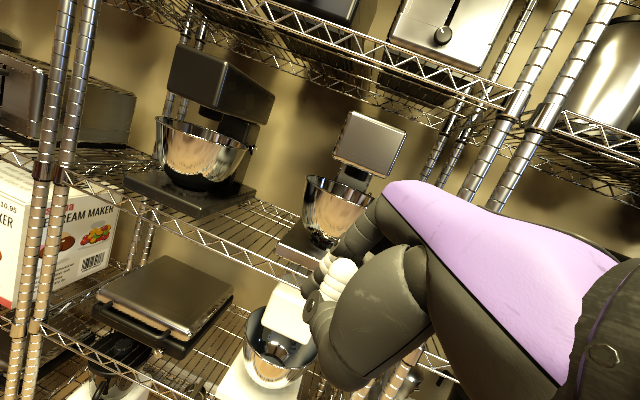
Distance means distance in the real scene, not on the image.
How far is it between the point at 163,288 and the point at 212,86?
0.583m

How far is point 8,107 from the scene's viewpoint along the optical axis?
0.573m

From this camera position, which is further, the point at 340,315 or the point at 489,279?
the point at 340,315

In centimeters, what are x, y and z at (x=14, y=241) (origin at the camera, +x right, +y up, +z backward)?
(-73.9, -10.0, -62.2)

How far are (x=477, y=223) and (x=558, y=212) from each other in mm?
972

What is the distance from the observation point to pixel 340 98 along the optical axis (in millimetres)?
809

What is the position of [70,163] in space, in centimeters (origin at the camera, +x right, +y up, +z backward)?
(-53.2, 7.8, -54.8)

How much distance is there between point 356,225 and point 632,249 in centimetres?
110.0

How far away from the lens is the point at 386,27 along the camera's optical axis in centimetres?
75.7

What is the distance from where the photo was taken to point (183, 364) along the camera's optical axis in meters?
1.083

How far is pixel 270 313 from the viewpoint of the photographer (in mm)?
560

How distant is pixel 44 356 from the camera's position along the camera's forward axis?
82.5 centimetres

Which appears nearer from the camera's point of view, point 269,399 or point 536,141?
point 536,141

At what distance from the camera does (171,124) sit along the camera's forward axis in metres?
0.624

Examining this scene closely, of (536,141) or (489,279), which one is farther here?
(536,141)

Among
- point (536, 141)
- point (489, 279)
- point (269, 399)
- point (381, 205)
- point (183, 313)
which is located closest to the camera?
point (489, 279)

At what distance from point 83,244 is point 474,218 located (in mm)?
1058

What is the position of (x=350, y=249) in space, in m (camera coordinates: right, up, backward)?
(0.017, -0.027, -0.142)

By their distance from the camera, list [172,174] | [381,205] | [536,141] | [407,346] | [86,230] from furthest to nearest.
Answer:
[86,230] → [172,174] → [536,141] → [381,205] → [407,346]

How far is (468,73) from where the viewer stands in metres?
0.396

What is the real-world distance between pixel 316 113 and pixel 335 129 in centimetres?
8.0

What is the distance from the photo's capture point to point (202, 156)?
532 millimetres

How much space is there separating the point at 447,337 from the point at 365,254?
0.084 metres
